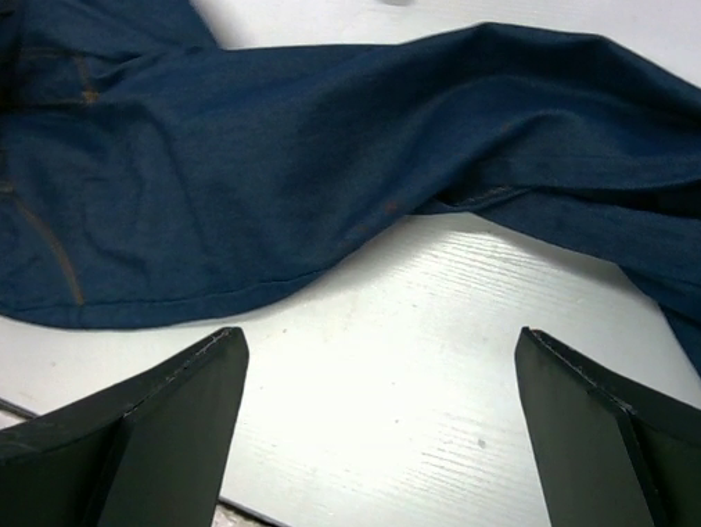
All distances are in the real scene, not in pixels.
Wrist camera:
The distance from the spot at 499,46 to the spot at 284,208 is 16 centimeters.
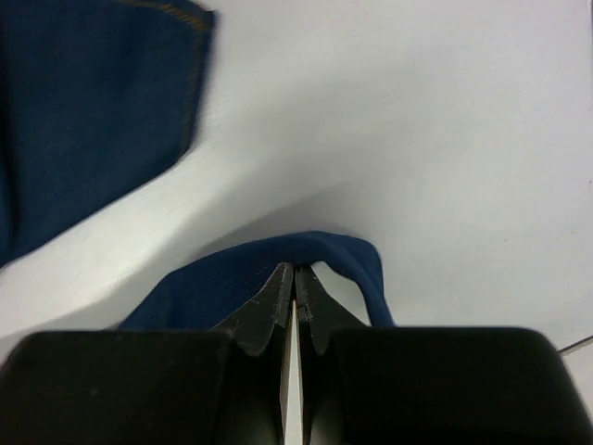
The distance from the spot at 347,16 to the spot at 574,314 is 36 centimeters.
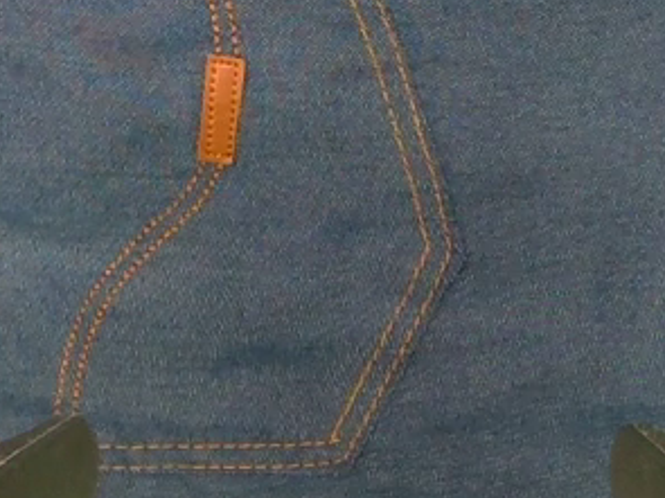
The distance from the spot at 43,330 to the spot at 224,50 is 10 centimeters.
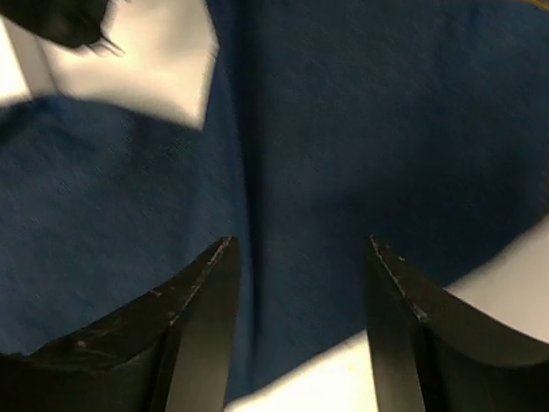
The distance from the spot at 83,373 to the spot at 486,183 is 18 centimeters.
